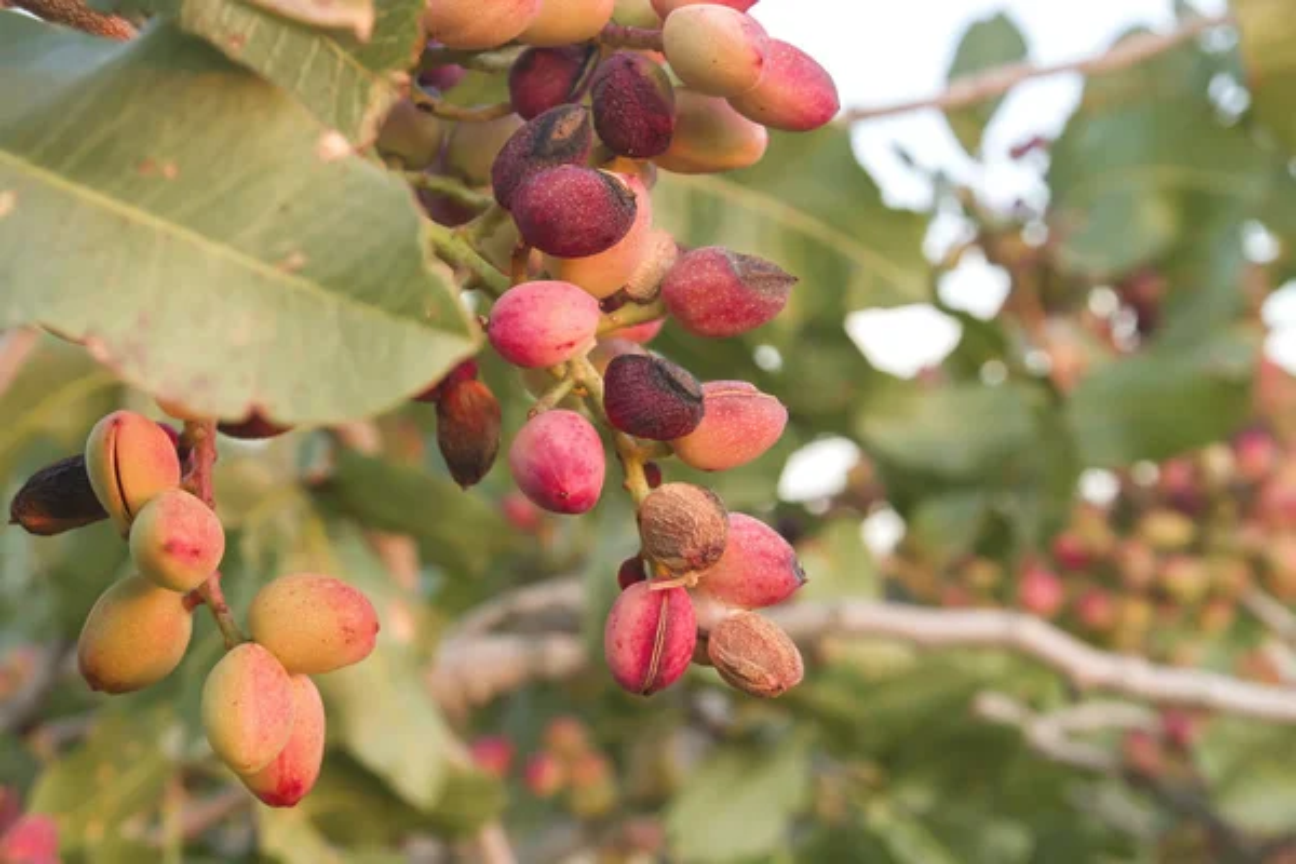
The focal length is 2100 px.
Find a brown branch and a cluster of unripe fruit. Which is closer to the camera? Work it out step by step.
Brown branch: at (1031, 72), depth ~ 66.4 cm
Cluster of unripe fruit: at (169, 597), depth ~ 31.7 cm
Comparison: 31.7 < 66.4
Closer: cluster of unripe fruit
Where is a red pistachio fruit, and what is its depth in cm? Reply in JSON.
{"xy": [789, 91], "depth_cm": 33.4}
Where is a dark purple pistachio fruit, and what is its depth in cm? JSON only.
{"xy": [724, 292], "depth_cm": 32.5}
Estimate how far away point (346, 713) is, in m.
0.536
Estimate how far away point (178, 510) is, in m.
0.305
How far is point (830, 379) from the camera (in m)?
0.668
